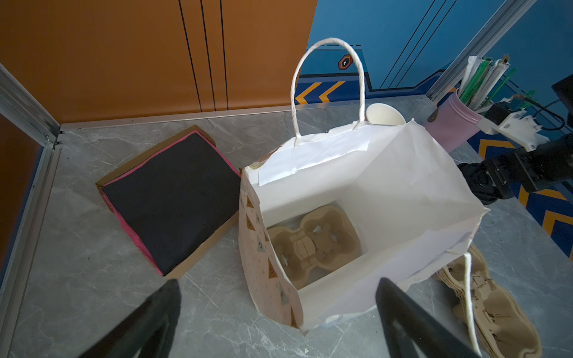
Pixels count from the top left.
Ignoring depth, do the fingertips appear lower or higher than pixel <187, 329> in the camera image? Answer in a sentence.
In the camera image, the fingertips appear higher than pixel <187, 329>.
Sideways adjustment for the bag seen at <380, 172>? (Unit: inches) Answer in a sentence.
To line the gripper up with the bag seen at <380, 172>, it needs to move 5.9in right.
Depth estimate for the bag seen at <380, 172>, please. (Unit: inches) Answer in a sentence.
The camera is separated from the bag seen at <380, 172> by 11.7in.
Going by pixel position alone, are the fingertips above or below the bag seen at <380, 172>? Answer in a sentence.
The fingertips appear below the bag seen at <380, 172> in the shot.
